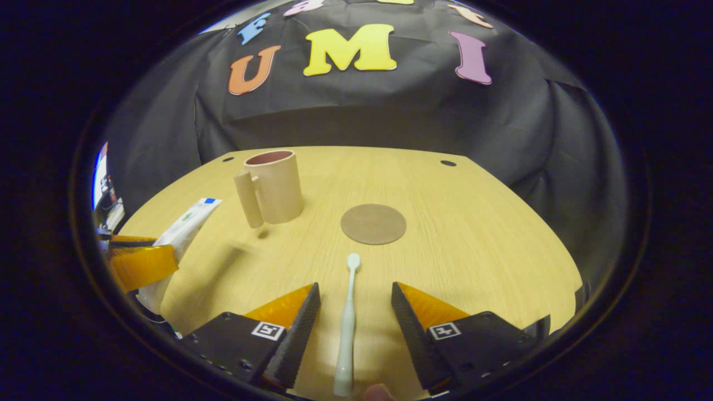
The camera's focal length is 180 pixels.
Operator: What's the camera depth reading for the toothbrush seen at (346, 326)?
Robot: About 111 mm
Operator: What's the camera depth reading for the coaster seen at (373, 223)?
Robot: About 245 mm
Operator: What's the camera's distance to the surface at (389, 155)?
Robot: About 565 mm
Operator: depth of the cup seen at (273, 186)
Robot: About 203 mm
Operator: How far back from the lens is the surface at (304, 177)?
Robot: About 398 mm
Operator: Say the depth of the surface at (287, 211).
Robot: About 235 mm
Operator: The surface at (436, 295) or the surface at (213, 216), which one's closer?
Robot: The surface at (436, 295)
